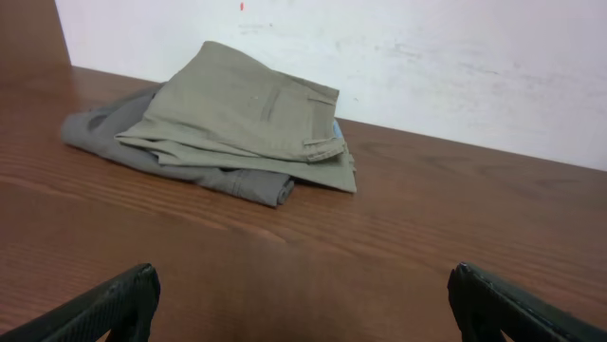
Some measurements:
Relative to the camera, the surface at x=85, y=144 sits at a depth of 14 in.
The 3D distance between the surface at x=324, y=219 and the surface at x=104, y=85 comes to 19 in.
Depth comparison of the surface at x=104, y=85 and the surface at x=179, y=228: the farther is the surface at x=104, y=85.
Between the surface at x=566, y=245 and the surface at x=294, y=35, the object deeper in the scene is the surface at x=294, y=35.
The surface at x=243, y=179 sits 14 in from the camera.
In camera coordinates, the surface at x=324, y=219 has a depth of 14 in.
